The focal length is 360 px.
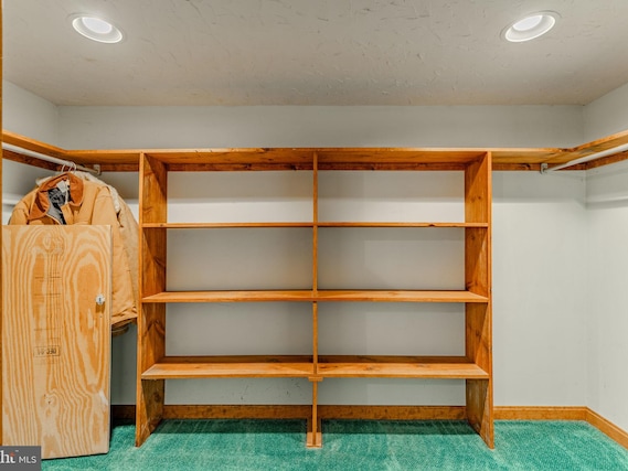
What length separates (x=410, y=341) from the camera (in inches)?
101

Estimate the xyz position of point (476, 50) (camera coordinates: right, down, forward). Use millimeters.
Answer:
(835, -954, 1827)

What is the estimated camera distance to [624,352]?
2.23 m

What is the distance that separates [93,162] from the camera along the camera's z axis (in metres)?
2.50

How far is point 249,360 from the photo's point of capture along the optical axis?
8.14 ft

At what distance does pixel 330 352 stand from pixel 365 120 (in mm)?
1696

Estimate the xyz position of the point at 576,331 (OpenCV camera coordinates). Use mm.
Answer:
(1883, 688, 2538)

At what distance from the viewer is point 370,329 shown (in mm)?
2584

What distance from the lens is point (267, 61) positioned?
6.43 ft

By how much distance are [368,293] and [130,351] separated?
1.75 metres

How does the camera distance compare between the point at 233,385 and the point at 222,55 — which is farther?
the point at 233,385

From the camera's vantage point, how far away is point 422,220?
2.56 metres

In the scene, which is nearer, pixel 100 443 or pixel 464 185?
pixel 100 443

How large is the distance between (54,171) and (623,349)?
4.00 meters

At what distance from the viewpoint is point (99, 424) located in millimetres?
2136

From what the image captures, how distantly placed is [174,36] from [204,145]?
0.94 m

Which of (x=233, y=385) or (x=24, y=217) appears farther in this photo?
(x=233, y=385)

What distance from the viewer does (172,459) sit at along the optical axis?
2107mm

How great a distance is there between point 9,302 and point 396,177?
8.28ft

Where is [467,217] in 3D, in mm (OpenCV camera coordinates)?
(1091, -126, 2525)

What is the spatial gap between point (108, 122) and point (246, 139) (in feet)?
3.30
